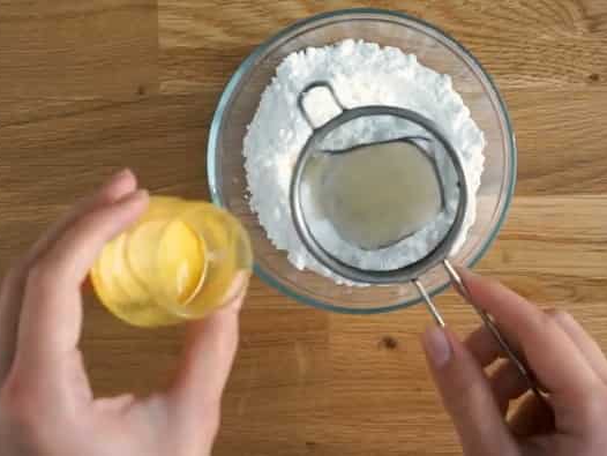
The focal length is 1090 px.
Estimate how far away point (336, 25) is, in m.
0.680
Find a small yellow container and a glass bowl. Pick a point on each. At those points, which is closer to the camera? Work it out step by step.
Small yellow container: pixel (173, 263), depth ≈ 56.1 cm
Glass bowl: pixel (428, 55), depth ≈ 69.2 cm
Depths: 56.1 < 69.2
Answer: small yellow container
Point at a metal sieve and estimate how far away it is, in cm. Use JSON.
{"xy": [435, 249], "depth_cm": 61.5}
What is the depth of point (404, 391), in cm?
69.4
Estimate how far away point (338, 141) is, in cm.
65.1
